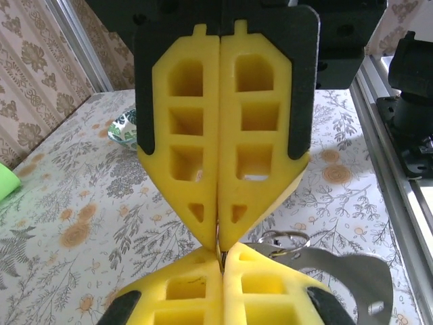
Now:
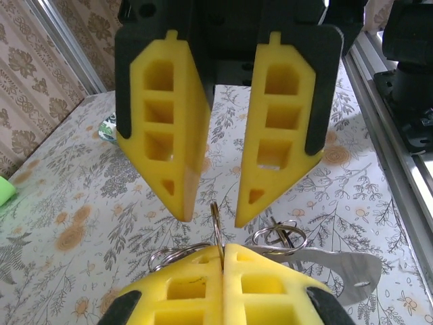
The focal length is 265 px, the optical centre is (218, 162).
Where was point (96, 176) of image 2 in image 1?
[102, 175]
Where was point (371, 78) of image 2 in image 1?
[373, 101]
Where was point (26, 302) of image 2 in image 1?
[29, 295]
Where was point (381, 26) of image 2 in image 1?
[385, 52]
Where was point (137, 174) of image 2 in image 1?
[144, 177]
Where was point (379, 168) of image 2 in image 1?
[378, 189]
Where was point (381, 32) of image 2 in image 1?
[385, 60]
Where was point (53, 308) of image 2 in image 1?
[57, 303]
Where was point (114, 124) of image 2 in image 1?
[122, 125]
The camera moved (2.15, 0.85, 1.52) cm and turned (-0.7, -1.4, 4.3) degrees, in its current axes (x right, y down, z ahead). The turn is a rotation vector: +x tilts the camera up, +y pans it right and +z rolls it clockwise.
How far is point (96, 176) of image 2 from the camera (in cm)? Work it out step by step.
Same point in image 1: (102, 175)
Lens distortion: small
Corrected for the turn = (102, 175) rotated by (0.7, 1.4, -4.3) degrees = (111, 180)
Disparity in x = 111 - 96 = 15 px
Pixels from centre = 111 - 218 = -107 px
Depth = (focal length * move right - pixels from centre * move ahead) / disparity = (265 * 2.15 - (-107) * 1.52) / 15 = (569.75 - (-162.64)) / 15 = 732.39 / 15 = 48.8 cm
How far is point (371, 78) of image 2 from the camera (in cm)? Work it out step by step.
Same point in image 1: (373, 101)
Lens distortion: small
Corrected for the turn = (373, 101) rotated by (0.7, 1.4, -4.3) degrees = (377, 85)
Disparity in y = 85 - 78 = 7 px, too small to triangulate
Estimated depth ≈ 47.1 cm
